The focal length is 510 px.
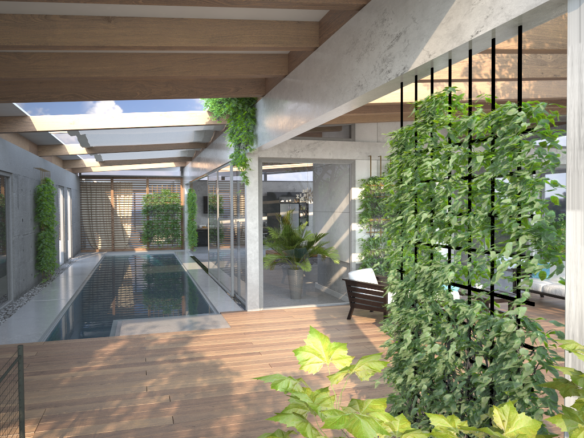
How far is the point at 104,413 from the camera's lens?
4.43m

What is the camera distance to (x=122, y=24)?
15.0 ft

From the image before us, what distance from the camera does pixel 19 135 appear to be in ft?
35.3

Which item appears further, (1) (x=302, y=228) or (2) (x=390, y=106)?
(1) (x=302, y=228)

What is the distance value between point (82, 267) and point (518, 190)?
1475cm

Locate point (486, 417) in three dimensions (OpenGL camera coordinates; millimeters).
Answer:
(656, -670, -1709)

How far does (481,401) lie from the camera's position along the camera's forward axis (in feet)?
8.92

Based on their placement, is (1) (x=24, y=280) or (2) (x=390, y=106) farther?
(1) (x=24, y=280)

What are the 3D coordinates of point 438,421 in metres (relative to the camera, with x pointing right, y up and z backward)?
(0.50, -0.69, -1.72)

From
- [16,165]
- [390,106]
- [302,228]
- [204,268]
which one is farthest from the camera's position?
[204,268]

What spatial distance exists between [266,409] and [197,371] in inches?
52.2

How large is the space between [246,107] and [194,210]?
39.8 ft

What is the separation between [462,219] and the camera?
2.91 metres

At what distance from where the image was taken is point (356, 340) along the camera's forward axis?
680cm

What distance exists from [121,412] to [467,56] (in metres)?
3.96

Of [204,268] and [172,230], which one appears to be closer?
[204,268]

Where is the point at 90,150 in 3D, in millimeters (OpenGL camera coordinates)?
(-5183, 1757, -13039)

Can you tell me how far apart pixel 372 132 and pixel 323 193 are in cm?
148

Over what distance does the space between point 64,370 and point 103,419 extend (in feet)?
5.23

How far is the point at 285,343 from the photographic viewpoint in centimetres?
668

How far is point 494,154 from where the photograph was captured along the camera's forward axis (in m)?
2.72

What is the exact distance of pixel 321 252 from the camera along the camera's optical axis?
359 inches

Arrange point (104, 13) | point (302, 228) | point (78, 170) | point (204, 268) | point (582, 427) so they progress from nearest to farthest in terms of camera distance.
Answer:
point (582, 427), point (104, 13), point (302, 228), point (204, 268), point (78, 170)
